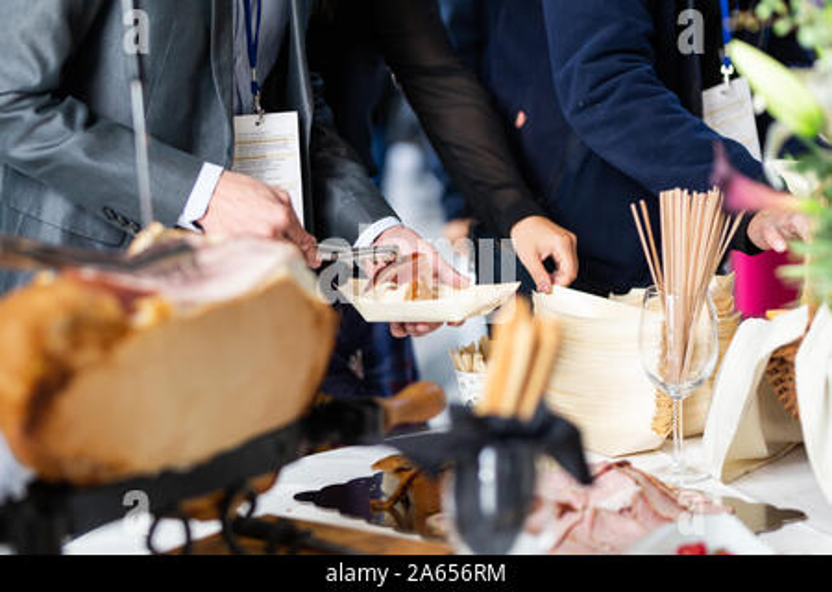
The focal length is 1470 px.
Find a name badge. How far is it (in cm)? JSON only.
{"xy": [270, 152], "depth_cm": 190.5}
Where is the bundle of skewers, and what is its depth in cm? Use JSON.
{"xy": [685, 263], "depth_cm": 143.9}
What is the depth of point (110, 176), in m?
1.708
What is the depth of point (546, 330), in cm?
101.4
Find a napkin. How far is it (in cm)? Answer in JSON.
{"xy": [751, 402], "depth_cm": 142.9}
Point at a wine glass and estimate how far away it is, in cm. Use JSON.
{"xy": [679, 359], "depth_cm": 142.8}
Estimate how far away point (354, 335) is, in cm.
257.6
